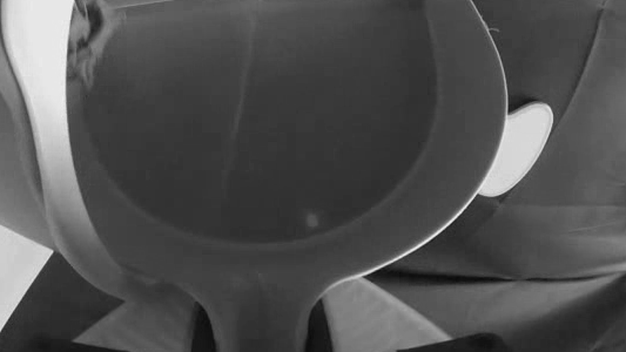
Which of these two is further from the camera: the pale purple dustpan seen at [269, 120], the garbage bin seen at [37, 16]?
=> the pale purple dustpan
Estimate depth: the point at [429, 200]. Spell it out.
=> twelve centimetres
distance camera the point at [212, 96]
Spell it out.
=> fourteen centimetres
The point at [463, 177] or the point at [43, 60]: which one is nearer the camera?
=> the point at [43, 60]
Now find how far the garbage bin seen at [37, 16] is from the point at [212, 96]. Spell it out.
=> ten centimetres
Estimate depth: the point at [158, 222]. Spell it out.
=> thirteen centimetres
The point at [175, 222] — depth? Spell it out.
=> thirteen centimetres
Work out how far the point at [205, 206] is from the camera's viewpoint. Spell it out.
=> thirteen centimetres
